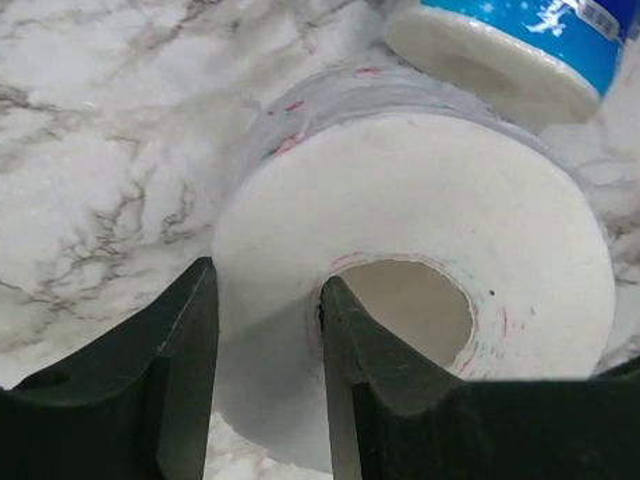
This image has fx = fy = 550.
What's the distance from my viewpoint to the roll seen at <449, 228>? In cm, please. 13.4 cm
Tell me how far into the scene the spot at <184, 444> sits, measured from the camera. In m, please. 0.072 m
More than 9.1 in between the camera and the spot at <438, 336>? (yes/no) No
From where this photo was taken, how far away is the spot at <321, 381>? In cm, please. 15.0 cm
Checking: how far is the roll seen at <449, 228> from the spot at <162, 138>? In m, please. 0.210 m
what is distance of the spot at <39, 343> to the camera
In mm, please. 310 mm
